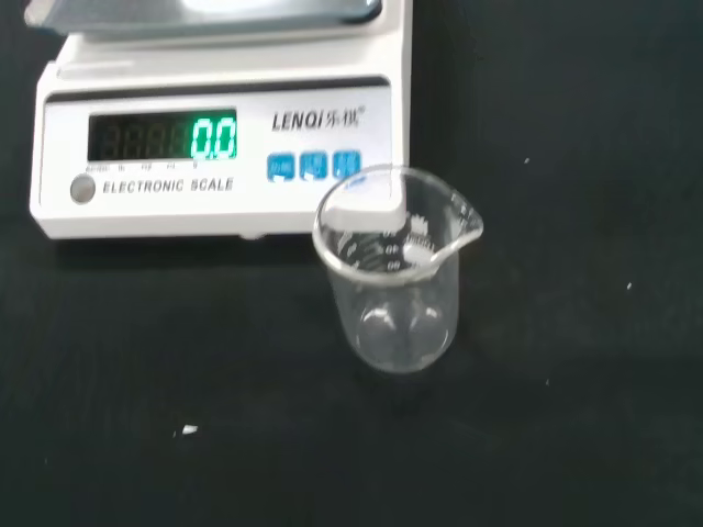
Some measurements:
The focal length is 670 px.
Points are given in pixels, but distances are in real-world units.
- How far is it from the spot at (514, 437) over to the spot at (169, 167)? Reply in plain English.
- Around 202 mm.
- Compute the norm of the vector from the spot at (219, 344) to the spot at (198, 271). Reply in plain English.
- Looks like 44 mm.
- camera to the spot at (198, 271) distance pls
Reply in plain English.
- Depth: 328 mm.
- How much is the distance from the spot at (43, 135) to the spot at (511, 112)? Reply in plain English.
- Approximately 245 mm.
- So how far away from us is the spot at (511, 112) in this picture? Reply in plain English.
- It's roughly 370 mm from the lens.
